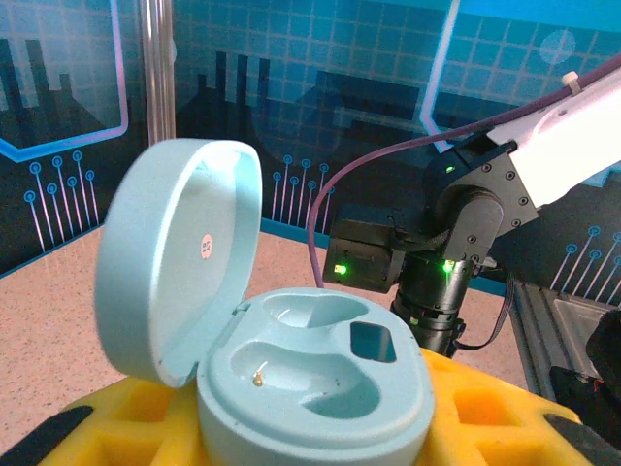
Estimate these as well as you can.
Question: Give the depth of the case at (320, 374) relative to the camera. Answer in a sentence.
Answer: It's 6.9cm away.

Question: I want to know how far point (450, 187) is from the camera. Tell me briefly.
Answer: About 26.6cm.

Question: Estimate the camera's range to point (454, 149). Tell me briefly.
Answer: About 30.6cm.

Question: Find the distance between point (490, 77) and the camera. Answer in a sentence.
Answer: Its depth is about 56.6cm.

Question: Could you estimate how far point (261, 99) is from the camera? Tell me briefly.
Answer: About 69.1cm from the camera.

